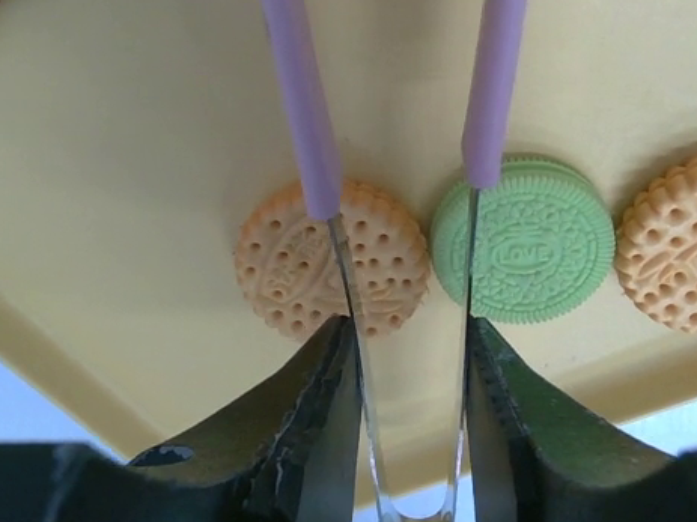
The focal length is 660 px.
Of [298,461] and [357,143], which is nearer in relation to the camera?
[298,461]

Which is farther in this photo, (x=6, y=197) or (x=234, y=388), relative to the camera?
(x=234, y=388)

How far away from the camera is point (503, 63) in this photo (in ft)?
0.384

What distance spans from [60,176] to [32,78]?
2.5cm

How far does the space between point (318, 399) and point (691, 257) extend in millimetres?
101

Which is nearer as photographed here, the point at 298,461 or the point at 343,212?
the point at 298,461

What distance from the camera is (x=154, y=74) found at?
149mm

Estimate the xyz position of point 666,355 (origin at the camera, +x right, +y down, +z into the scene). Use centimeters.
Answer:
(9.0, 2.7, 17.7)

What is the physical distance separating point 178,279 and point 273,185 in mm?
42

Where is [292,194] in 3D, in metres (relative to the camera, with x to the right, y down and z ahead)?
(-0.013, -0.015, 0.155)

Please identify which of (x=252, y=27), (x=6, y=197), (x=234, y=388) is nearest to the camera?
(x=252, y=27)

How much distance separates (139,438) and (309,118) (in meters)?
0.143

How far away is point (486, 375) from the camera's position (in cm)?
10.4

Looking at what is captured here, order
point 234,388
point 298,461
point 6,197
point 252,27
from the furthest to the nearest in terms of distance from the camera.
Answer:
1. point 234,388
2. point 6,197
3. point 252,27
4. point 298,461

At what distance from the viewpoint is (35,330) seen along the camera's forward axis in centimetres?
19.9

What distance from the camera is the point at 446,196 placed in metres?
0.154

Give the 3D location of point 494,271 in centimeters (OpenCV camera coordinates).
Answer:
(3.6, 0.3, 15.9)

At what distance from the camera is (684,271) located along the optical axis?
5.85 inches

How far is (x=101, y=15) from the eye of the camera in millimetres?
143

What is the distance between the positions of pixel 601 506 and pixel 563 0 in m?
0.115

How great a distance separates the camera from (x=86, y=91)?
15.3 centimetres

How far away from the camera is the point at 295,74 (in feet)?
0.378

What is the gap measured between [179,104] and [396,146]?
0.050 m
